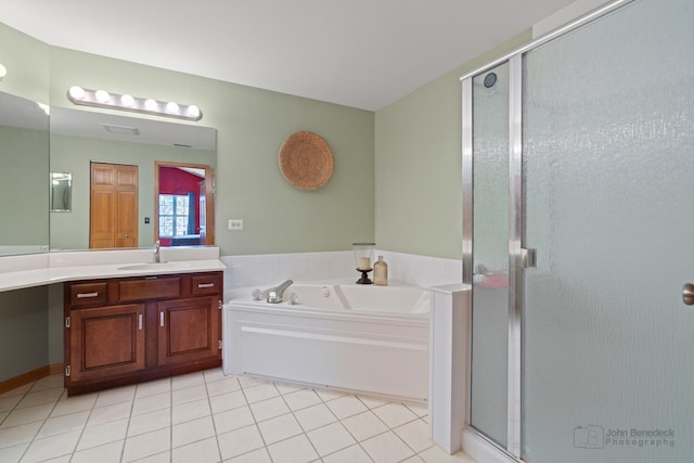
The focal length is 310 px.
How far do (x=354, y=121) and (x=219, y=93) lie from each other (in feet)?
4.69

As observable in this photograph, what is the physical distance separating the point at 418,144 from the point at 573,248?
6.61 feet

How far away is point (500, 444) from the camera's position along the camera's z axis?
1533 millimetres

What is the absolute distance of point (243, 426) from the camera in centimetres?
186

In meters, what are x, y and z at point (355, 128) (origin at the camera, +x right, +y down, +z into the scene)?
(0.09, -1.18, 3.60)

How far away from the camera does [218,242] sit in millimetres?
2955

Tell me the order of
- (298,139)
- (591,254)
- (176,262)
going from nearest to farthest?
(591,254), (176,262), (298,139)

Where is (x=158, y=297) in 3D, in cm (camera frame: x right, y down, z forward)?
(-139, 49, 233)

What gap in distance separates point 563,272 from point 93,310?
2.78m

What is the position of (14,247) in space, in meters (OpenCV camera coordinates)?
(-2.37, 0.12, 2.24)

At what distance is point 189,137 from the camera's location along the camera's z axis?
283cm

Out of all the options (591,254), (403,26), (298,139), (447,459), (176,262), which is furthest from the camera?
(298,139)

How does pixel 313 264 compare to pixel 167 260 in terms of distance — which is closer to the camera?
pixel 167 260

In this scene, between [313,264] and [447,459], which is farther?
[313,264]

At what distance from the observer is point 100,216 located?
8.30 feet

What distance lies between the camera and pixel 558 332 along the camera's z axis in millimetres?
1331

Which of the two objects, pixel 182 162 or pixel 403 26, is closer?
pixel 403 26

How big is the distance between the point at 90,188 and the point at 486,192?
2885mm

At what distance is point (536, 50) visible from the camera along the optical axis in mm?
1398

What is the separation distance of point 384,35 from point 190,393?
9.40ft

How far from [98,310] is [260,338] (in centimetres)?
111

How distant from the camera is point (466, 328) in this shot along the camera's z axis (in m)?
1.70

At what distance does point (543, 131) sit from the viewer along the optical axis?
4.53 feet
